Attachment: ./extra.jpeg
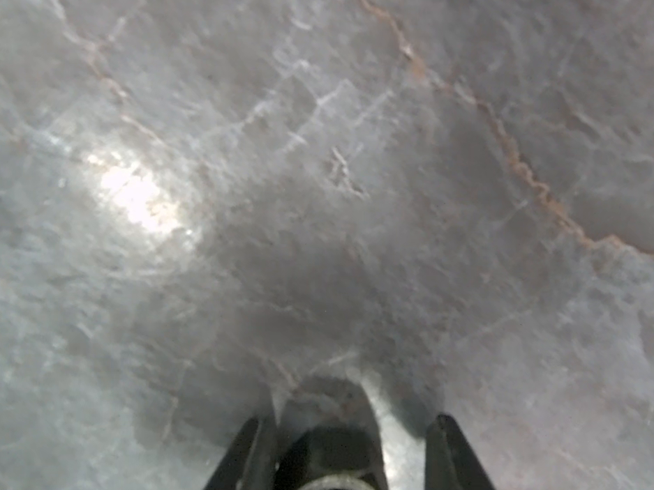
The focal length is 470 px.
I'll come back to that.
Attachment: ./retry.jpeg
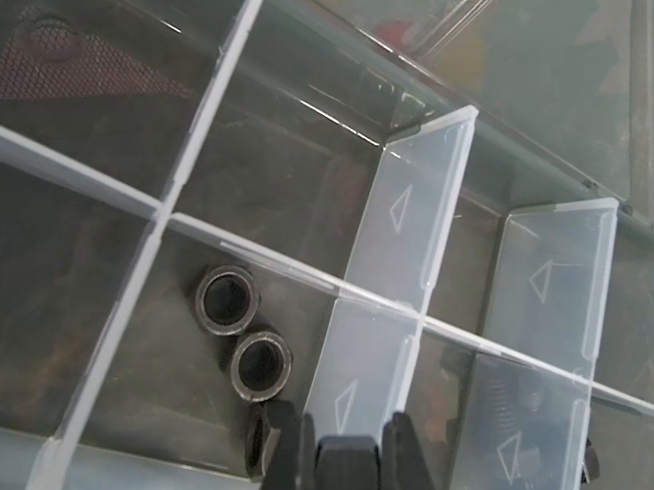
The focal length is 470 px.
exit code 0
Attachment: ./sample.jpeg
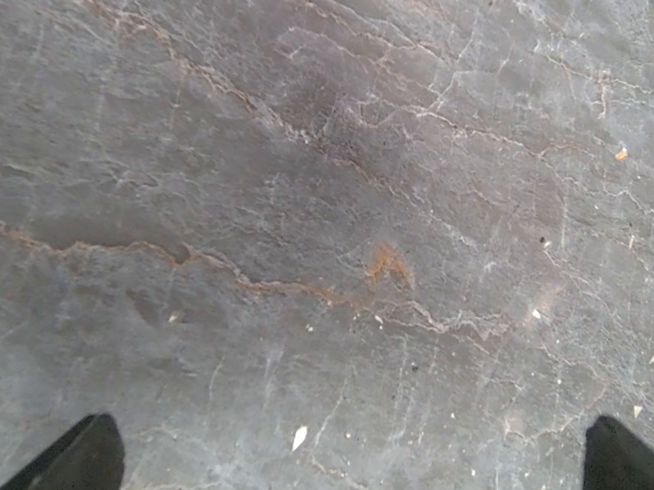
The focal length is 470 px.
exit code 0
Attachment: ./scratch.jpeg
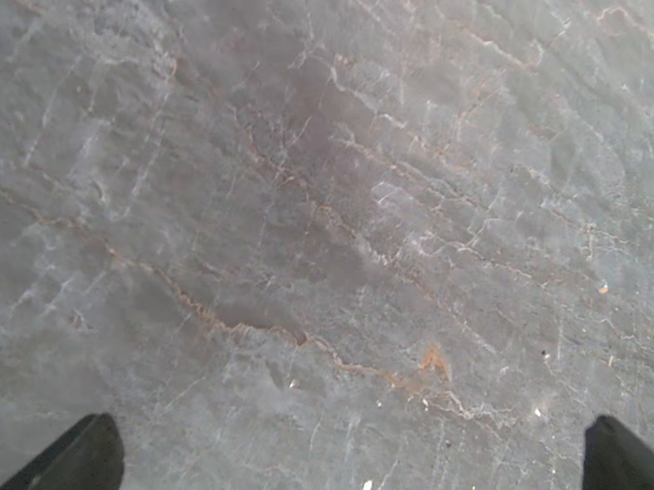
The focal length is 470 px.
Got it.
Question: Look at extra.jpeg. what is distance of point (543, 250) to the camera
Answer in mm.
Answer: 91 mm

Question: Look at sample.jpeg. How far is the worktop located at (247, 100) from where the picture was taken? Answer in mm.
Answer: 146 mm

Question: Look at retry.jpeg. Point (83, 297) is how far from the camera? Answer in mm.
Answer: 146 mm

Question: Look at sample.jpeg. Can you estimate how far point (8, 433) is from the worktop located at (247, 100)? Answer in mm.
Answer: 103 mm

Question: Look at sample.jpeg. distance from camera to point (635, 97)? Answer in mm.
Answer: 222 mm

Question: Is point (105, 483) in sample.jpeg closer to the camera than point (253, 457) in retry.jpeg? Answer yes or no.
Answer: yes

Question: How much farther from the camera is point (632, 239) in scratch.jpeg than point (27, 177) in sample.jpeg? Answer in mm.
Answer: 188 mm

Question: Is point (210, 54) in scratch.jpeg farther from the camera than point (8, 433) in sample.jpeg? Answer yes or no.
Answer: yes

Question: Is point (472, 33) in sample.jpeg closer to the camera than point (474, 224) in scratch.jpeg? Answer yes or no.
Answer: yes

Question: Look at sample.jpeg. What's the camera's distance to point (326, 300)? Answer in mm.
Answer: 159 mm

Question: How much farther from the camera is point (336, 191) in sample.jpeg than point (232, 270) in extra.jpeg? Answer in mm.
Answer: 68 mm

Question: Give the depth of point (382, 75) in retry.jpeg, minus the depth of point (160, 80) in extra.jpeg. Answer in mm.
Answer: 66 mm

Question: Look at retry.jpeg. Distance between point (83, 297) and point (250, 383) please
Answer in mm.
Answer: 56 mm

